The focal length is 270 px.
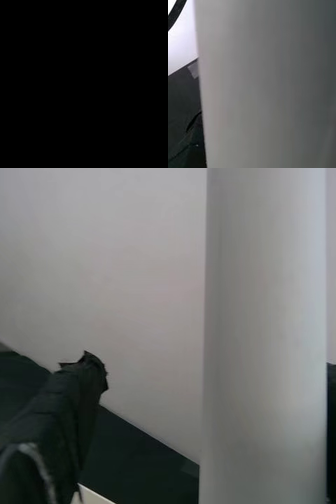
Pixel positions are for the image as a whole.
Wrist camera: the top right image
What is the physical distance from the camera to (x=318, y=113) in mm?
52

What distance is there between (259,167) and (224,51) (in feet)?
0.086

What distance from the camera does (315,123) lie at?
53 mm

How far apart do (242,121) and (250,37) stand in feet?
0.059

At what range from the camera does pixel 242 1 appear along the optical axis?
0.050m

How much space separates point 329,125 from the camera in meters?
0.052

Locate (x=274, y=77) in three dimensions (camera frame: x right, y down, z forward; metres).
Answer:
(0.004, -0.001, 0.051)

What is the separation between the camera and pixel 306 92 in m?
0.051

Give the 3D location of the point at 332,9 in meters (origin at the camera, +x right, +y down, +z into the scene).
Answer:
(0.014, -0.013, 0.046)

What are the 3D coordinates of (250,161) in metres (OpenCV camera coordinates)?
(0.000, 0.017, 0.060)

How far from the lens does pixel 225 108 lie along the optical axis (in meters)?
0.058

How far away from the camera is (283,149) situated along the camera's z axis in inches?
2.21

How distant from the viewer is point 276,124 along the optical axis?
2.15 inches

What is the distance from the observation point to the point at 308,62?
0.161 feet
